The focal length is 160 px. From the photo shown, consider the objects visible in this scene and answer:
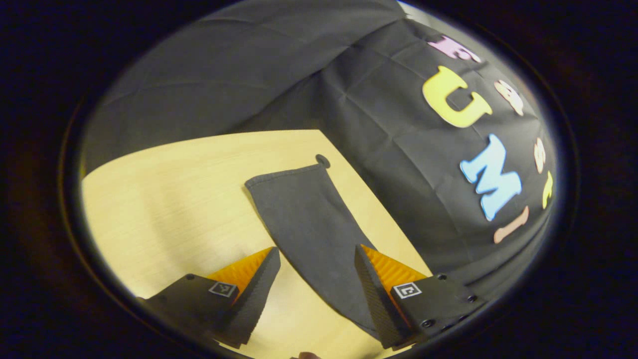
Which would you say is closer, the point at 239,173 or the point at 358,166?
the point at 239,173

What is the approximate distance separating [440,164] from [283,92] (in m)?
1.121

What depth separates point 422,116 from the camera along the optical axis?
2.087ft

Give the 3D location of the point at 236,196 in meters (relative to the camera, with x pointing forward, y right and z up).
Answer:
(0.263, -0.151, -0.029)

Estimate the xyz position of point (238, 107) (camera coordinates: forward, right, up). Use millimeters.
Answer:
(814, -511, 539)

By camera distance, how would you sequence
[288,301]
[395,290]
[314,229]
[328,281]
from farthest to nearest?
[314,229], [328,281], [288,301], [395,290]

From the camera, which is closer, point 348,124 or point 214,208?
point 214,208

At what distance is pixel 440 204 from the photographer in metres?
0.653

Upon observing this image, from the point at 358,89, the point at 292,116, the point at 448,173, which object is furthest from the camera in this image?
the point at 292,116

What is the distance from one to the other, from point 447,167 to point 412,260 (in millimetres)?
535

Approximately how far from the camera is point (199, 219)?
19.4 centimetres

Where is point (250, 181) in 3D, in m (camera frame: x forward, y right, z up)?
(0.287, -0.132, 0.004)

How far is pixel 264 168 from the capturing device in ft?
1.136

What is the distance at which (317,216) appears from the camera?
35.1 cm

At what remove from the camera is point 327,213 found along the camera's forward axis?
0.378 metres

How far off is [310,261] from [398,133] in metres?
0.789

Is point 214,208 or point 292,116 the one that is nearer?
point 214,208

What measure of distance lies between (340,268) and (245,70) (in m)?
1.024

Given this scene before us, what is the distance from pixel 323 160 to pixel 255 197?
1.041 feet

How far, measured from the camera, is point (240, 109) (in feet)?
2.761

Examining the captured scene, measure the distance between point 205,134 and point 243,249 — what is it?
95.7 cm

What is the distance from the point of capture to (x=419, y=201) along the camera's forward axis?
28.15 inches

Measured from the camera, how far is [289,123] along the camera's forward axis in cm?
111.4
